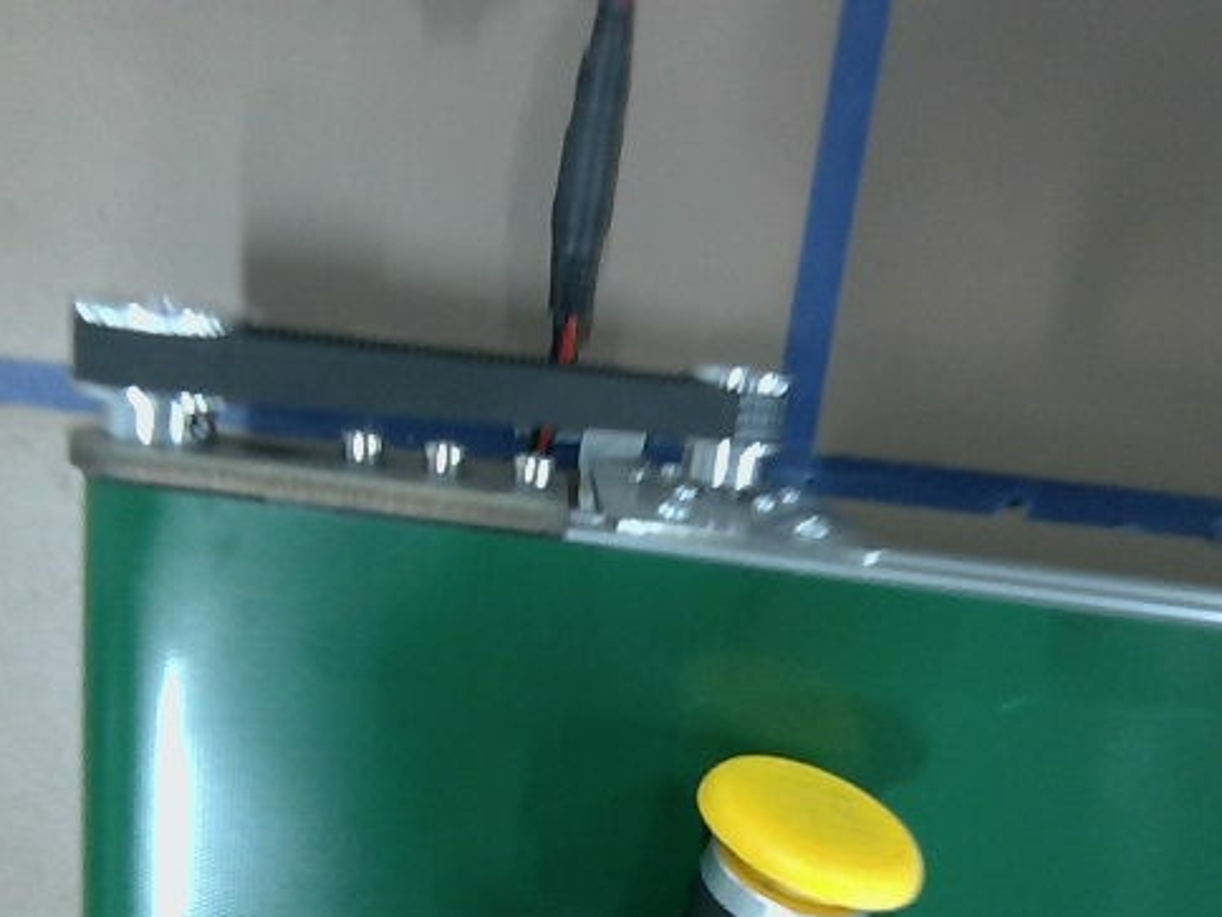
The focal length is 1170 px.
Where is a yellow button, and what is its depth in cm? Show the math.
Pixel: (791, 819)
Edges: (705, 780), (919, 887)
Span in pixels = √((919 - 705)² + (887 - 780)²) = 239 px
Real span ≈ 3.9 cm
Depth = focal length × real span / span in pixels = 1170 × 3.9 / 239 = 19.1 cm
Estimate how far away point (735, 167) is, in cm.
24.4
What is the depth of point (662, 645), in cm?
20.1
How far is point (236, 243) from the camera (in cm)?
24.3
